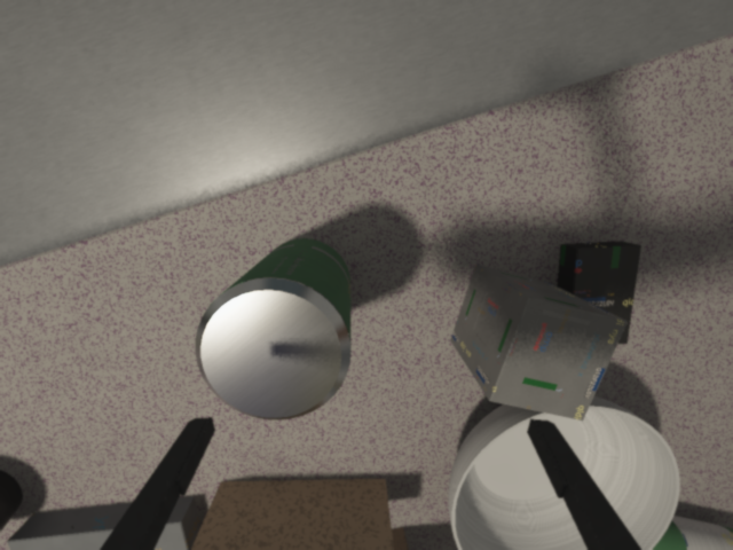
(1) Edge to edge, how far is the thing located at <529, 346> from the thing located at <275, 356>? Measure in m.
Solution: 0.087
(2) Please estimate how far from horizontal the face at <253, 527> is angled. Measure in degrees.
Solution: 90
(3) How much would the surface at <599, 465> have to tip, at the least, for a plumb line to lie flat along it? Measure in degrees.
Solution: 50
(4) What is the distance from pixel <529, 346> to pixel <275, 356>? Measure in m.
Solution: 0.135
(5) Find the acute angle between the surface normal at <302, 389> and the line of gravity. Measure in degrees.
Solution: 0
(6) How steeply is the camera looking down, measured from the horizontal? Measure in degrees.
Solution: 76
